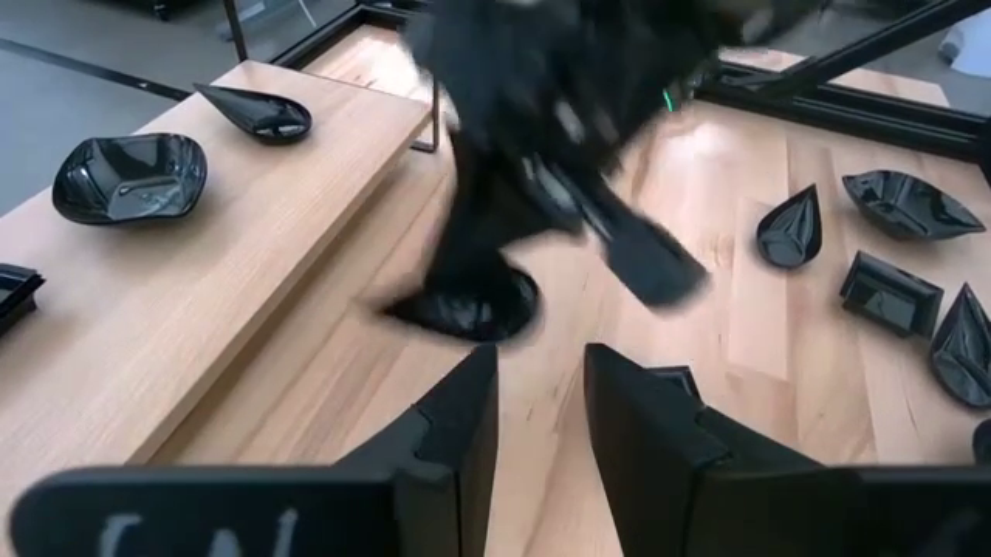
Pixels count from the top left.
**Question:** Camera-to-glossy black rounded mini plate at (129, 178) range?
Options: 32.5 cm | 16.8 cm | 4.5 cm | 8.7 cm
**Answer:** 32.5 cm

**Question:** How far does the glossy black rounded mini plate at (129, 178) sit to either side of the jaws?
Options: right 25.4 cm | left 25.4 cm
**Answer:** left 25.4 cm

